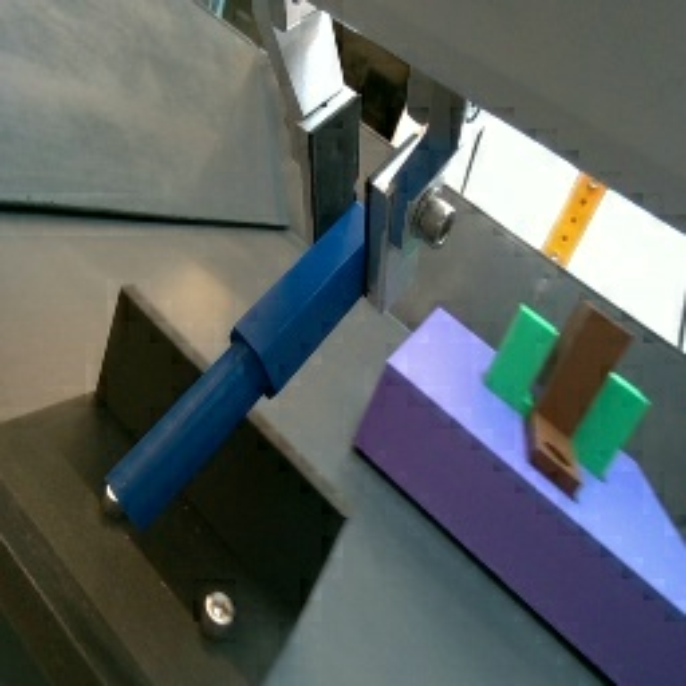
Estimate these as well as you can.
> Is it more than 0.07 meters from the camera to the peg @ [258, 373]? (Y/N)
Y.
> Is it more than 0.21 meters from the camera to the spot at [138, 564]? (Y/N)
N.
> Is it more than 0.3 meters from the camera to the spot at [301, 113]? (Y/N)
N.
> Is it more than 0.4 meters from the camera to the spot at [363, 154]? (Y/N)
Y.
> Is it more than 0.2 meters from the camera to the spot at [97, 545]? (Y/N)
N.
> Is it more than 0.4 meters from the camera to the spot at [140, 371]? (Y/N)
N.
